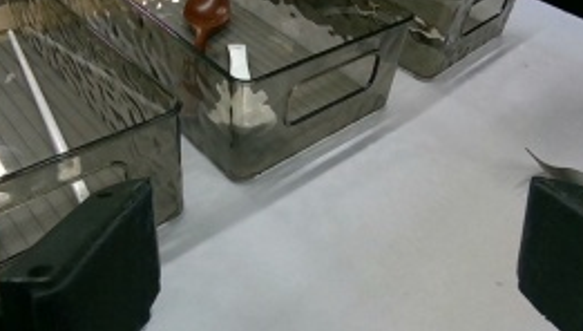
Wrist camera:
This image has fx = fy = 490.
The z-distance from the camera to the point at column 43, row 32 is 352 mm.
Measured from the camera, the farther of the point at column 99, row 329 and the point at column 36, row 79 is the point at column 36, row 79.
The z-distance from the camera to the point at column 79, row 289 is 67 mm.
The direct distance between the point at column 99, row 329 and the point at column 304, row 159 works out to 259 mm.
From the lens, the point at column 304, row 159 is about 328 mm away.
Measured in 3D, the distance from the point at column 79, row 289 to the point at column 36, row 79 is 342 mm.
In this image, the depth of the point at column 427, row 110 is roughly 384 mm.
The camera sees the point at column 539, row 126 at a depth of 384 mm.
